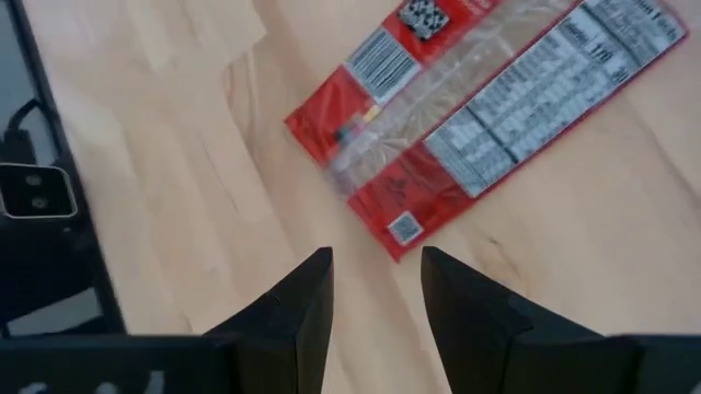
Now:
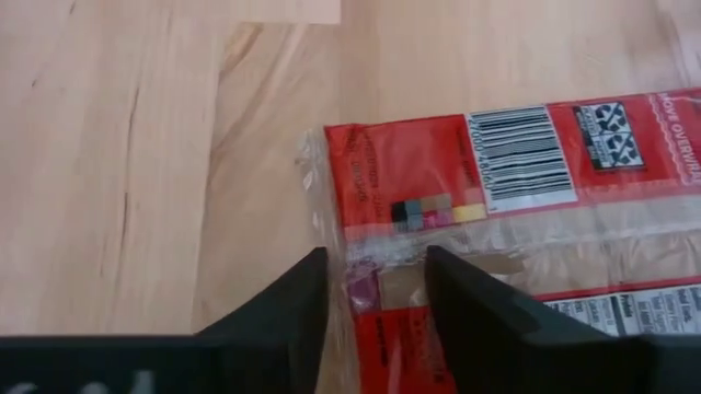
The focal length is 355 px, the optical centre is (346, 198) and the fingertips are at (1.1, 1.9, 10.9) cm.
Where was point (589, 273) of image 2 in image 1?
[444, 104]
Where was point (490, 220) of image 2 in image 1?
[383, 110]
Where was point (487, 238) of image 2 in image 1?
[386, 120]
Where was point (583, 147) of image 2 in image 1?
[411, 34]
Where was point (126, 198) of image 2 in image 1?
[228, 194]
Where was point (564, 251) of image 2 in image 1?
[426, 101]
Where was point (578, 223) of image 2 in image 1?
[427, 81]
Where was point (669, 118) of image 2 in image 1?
out of view
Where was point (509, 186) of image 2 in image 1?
[384, 85]
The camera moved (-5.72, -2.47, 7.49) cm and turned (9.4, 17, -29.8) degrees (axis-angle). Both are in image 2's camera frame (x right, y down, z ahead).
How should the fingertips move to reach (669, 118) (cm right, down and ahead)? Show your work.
In image 1: out of view, so can't triangulate
Depth: about 11.2 cm
Right of the camera: about 10.4 cm
Down from the camera: about -2.6 cm
Offset = (right, down, depth) - fingertips = (10.4, -2.6, 11.2) - (1.1, 1.9, 10.9) = (9.3, -4.5, 0.3) cm
Would closing now pinch that exact spot? no
